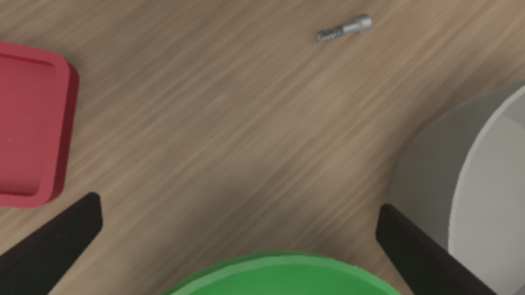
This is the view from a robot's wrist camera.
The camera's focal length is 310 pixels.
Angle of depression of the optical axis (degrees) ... 75°
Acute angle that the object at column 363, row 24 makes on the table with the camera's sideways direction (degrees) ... 20°
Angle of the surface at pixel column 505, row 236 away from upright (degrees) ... 90°
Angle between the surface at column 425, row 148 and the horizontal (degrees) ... 77°
